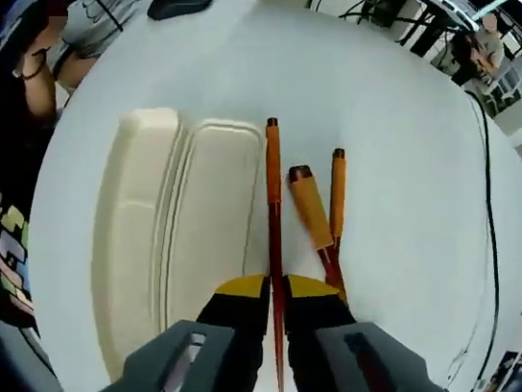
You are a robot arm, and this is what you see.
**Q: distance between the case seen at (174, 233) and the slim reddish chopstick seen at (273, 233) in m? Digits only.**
0.065

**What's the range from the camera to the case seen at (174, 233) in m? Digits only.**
0.123

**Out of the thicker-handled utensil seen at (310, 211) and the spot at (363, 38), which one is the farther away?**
spot at (363, 38)

